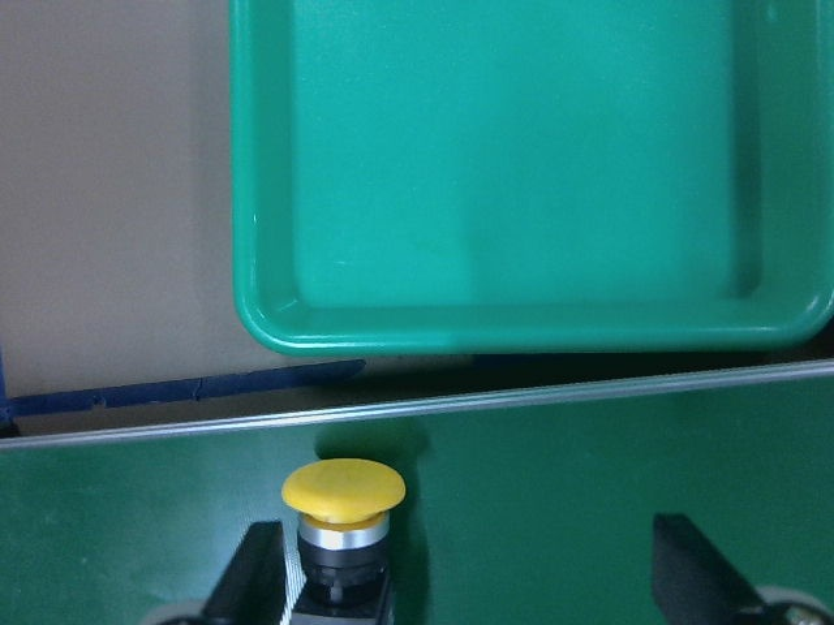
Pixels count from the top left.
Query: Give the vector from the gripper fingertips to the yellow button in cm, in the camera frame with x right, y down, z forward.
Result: (-3.8, 0.2, 4.2)
